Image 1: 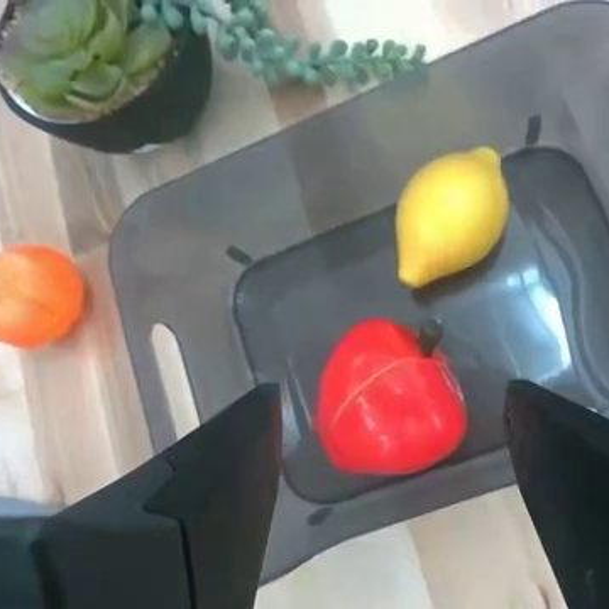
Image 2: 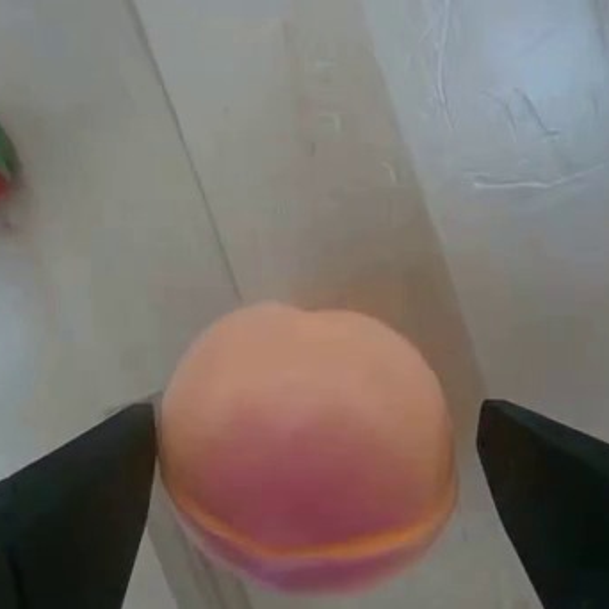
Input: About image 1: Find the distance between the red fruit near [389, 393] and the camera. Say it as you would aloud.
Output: Nineteen centimetres
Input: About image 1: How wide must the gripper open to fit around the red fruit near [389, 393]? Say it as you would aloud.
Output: Five centimetres
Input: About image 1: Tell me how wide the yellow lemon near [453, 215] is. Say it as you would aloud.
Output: Five centimetres
